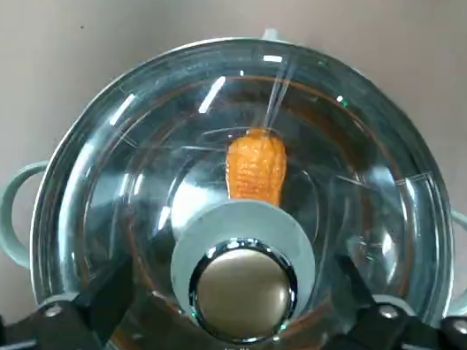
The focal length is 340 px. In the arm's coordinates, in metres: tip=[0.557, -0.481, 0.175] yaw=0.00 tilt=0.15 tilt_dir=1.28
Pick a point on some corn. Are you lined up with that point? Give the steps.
Corn: at (255, 165)
Going straight down, the gripper lands at: (234, 261)
Offset right in the image: about 0.011 m
Offset up in the image: about 0.043 m
Image right, in the arm's axes = (cos(yaw), sin(yaw)) = (cos(0.00), sin(0.00)) = (1.000, 0.000)
Image up, in the arm's axes = (-sin(yaw), cos(yaw)) = (0.000, 1.000)
Move = offset right * image right + offset up * image up = 0.011 * (1.000, 0.000) + 0.043 * (0.000, 1.000) = (0.011, 0.043) m
Target = tip + move = (0.557, -0.481) + (0.011, 0.043) = (0.568, -0.438) m
Distance to move = sqrt(0.011^2 + 0.043^2) = 0.044 m
Lined up (within 0.02 m)? 0.044 >= 0.02, so no
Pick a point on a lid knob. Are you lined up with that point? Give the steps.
Lid knob: at (243, 280)
Going straight down, the gripper lands at: (234, 261)
Offset right in the image: about 0.004 m
Offset up in the image: about 0.005 m, after correcting for the viewing angle (in raw pixels, the point is below the landing spot)
Image right, in the arm's axes = (cos(yaw), sin(yaw)) = (cos(0.00), sin(0.00)) = (1.000, 0.000)
Image up, in the arm's axes = (-sin(yaw), cos(yaw)) = (0.000, 1.000)
Move = offset right * image right + offset up * image up = 0.004 * (1.000, 0.000) + 0.005 * (0.000, 1.000) = (0.004, 0.005) m
Target = tip + move = (0.557, -0.481) + (0.004, 0.005) = (0.561, -0.476) m
Distance to move = sqrt(0.004^2 + 0.005^2) = 0.006 m
Lined up (within 0.02 m)? 0.006 < 0.02, so yes
